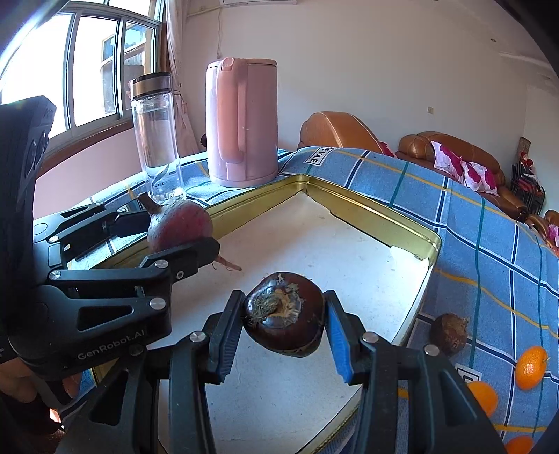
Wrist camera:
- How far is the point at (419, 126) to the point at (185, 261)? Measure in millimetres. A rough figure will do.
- 2917 mm
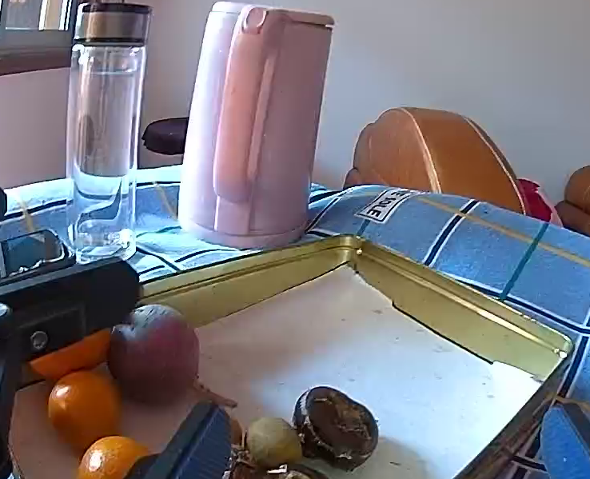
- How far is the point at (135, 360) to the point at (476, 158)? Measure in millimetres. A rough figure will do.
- 1271 mm
